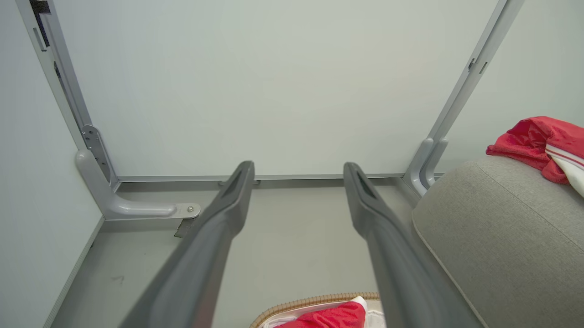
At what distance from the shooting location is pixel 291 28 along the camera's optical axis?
0.48 m

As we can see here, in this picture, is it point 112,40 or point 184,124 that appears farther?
point 184,124

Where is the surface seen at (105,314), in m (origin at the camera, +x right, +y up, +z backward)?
(-0.385, -0.325, -0.422)

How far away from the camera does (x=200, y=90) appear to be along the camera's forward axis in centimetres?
52.1

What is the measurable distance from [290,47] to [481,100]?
673mm

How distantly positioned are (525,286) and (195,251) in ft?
1.77

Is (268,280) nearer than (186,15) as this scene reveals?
No

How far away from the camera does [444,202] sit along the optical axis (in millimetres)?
507

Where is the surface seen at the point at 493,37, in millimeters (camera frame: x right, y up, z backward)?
(569, 339, -601)

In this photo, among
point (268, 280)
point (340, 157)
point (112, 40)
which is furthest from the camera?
point (340, 157)

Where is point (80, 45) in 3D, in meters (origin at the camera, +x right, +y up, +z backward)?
(-0.423, 0.221, -0.415)

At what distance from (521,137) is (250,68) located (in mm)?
647

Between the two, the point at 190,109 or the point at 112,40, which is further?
the point at 190,109

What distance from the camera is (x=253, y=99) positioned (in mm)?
560

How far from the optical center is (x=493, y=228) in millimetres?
404

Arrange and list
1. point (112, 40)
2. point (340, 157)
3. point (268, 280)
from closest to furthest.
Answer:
point (112, 40) → point (268, 280) → point (340, 157)

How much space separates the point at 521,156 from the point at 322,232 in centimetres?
51.6

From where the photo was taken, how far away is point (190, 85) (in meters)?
0.51

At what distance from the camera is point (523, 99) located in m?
0.76

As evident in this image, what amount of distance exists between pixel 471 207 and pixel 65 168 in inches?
31.19

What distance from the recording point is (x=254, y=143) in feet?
2.10

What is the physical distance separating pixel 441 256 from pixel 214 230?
1.983ft

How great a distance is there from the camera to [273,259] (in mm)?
579
